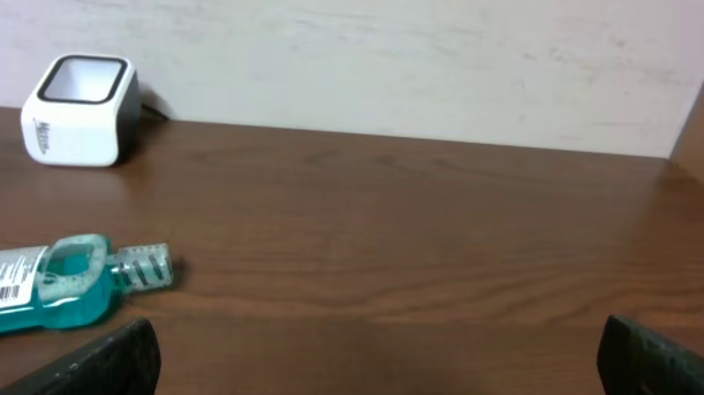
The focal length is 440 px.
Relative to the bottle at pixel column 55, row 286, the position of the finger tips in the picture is lower.
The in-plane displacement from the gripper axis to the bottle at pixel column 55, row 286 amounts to 0.19 m to the left and 0.09 m down.
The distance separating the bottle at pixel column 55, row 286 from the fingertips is 0.26 m.
